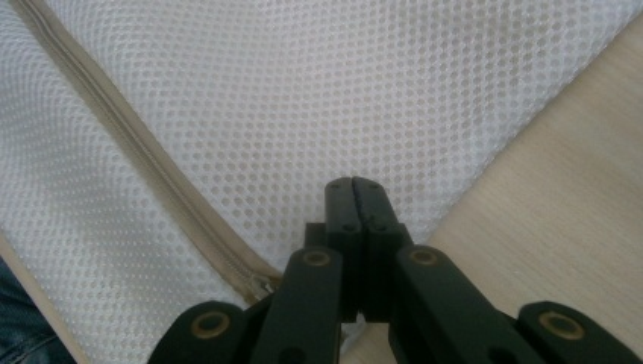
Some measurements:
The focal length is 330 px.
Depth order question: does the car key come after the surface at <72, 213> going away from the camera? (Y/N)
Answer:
There isn't a car key in this view.
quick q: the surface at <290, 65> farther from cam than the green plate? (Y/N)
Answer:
This image doesn't seem to have a green plate in it.
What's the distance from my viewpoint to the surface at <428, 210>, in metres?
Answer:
From the viewpoint of this photo, the surface at <428, 210> is 0.101 meters away.
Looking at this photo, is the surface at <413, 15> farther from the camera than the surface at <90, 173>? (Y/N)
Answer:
N.
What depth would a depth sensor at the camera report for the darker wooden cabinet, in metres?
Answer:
This image doesn't seem to have a darker wooden cabinet in it.
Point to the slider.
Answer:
<261, 287>
